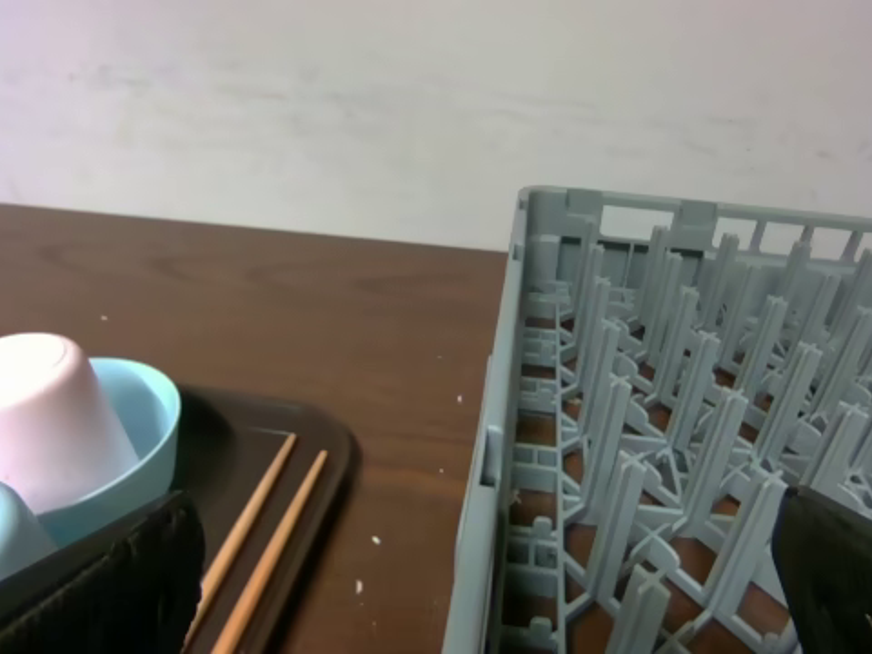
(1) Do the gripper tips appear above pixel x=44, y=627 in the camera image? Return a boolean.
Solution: True.
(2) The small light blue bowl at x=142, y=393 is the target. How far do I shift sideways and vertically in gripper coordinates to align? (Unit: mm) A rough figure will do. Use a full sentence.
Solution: The in-plane displacement from the gripper axis to the small light blue bowl at x=142, y=393 amounts to 177 mm left and 91 mm down.
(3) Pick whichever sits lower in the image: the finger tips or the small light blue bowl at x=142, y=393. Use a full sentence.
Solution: In the image, the finger tips appear lower than the small light blue bowl at x=142, y=393.
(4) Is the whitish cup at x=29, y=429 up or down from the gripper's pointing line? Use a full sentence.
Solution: For pointing at the whitish cup at x=29, y=429, the required vertical shift in gripper coordinates is down.
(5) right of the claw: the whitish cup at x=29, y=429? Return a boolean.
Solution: false
